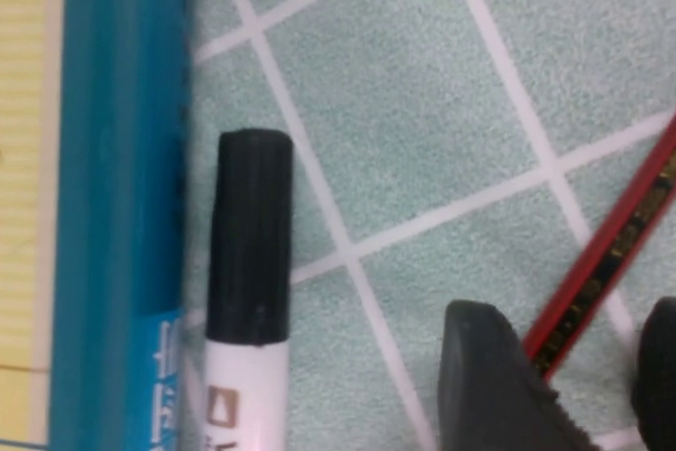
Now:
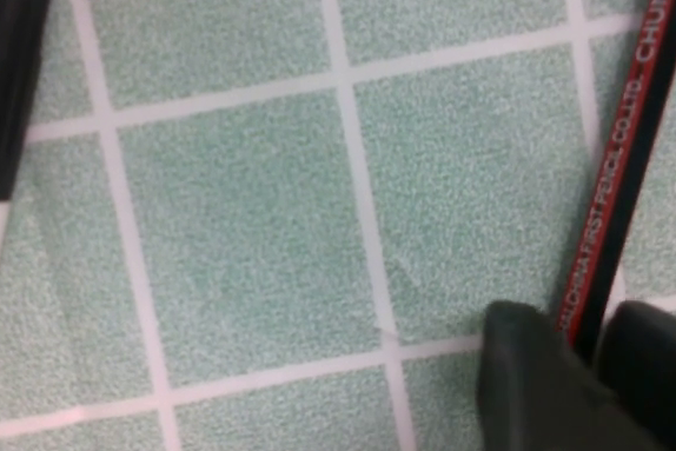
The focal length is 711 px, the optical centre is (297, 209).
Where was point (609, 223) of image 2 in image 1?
moved
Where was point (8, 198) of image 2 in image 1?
[287, 337]
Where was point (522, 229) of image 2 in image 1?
out of view
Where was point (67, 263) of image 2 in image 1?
[344, 382]
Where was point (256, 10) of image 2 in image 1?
[461, 130]
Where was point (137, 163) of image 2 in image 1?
[385, 284]
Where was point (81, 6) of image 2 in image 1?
[314, 164]
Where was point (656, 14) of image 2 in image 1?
out of view
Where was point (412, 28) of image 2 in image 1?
[613, 110]
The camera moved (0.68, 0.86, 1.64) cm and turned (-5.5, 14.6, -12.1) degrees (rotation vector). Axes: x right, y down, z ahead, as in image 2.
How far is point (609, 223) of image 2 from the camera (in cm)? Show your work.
Same point in image 1: it moved, so can't triangulate
Depth by eye ≈ 11.8 cm
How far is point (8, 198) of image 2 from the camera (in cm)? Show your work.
Same point in image 1: (287, 337)
Lens distortion: small
Corrected for the turn = (287, 337) rotated by (5.5, -14.6, 12.1) degrees = (83, 247)
Shift in x = 83 - 8 = 75 px
Pixels from centre = 83 - 297 = -214 px
Depth = (focal length · move right - pixels from centre · move ahead) / shift = (711 · 0.68 - (-214) · 1.64) / 75 = (483.48 - (-350.96)) / 75 = 834.44 / 75 = 11.1 cm
